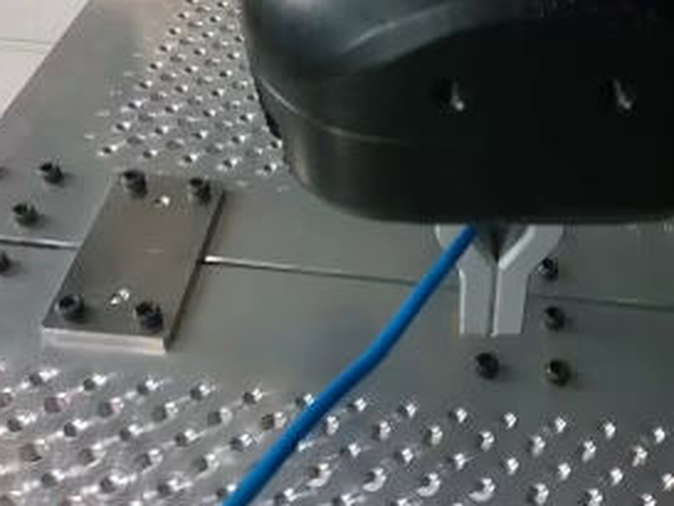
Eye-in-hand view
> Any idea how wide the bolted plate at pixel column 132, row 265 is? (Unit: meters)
Maybe 0.054 m.
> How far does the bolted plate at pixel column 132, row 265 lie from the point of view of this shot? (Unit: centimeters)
Depth: 32.5 cm.
